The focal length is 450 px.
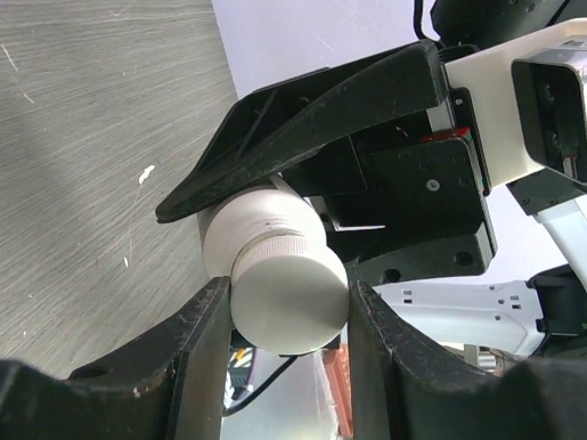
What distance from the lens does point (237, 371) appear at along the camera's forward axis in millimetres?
545

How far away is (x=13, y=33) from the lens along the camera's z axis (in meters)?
0.300

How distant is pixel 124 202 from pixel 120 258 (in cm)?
4.9

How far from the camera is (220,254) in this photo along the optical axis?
0.162 metres

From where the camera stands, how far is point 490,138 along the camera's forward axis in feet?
0.600

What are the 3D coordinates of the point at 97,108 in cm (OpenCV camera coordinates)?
(-16.2, -9.2, 36.9)

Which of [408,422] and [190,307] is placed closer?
[408,422]

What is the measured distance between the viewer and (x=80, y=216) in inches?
13.18

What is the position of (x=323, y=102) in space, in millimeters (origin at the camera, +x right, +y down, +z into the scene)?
(11, -45, 171)

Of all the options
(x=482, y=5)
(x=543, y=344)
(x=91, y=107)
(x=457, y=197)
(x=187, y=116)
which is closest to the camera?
(x=457, y=197)

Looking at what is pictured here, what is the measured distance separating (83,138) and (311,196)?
218 millimetres

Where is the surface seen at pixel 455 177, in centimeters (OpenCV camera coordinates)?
(6.7, -1.8, 18.6)

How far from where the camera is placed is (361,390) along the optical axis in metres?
0.097

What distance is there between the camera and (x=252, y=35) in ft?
2.180

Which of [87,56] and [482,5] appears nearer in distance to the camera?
[482,5]

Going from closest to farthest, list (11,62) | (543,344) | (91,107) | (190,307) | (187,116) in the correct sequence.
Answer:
1. (190,307)
2. (11,62)
3. (91,107)
4. (543,344)
5. (187,116)

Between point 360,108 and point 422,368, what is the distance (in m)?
0.116

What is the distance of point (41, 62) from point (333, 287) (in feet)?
0.982

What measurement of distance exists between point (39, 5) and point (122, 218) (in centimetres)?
16.9

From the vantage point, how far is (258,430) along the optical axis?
0.576 meters

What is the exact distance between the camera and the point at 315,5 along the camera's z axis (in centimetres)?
63.3

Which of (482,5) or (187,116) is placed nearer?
(482,5)

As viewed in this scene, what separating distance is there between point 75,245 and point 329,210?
0.203m
